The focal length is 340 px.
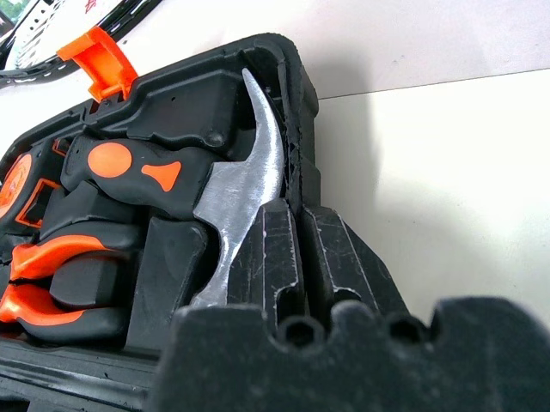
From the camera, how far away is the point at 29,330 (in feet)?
0.473

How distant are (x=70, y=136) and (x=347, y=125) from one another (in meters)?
0.159

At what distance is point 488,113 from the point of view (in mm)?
117

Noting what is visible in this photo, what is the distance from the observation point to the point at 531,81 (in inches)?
4.53

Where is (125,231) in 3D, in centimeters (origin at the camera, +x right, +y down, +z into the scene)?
(-6.0, 1.1, 14.1)

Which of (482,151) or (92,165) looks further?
(92,165)

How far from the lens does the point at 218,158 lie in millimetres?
135

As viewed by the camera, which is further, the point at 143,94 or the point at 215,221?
the point at 143,94

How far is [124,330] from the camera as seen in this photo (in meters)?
0.128

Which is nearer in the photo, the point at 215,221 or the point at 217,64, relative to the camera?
the point at 215,221

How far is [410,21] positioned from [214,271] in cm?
13.6

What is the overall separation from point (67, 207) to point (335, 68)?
14.5 cm

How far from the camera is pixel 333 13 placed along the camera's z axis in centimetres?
17.6

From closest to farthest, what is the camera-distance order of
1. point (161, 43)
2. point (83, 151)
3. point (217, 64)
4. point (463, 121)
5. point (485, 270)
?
point (485, 270) → point (463, 121) → point (217, 64) → point (83, 151) → point (161, 43)

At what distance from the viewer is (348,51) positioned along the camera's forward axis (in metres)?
0.159

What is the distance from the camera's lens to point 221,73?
147 millimetres

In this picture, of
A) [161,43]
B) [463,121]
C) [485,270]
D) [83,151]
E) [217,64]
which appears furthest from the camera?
[161,43]

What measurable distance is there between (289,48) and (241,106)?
31 millimetres

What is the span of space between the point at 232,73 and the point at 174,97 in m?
0.031

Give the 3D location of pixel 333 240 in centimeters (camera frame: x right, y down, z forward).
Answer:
(1.4, 0.8, 7.4)

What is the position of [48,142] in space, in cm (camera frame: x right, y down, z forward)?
(-13.4, -3.8, 20.4)

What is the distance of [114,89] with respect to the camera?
178mm

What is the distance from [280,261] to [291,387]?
0.098ft
